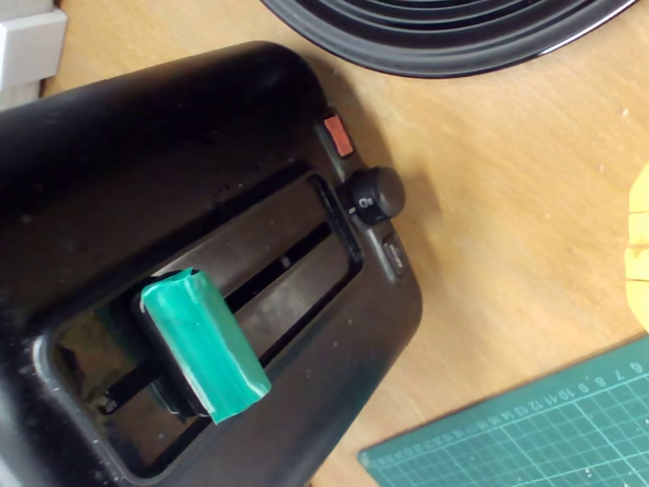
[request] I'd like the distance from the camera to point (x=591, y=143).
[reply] It's about 0.348 m away.
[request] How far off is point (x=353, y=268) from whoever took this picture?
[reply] Depth: 0.372 m.
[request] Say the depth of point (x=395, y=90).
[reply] I'd estimate 0.414 m.
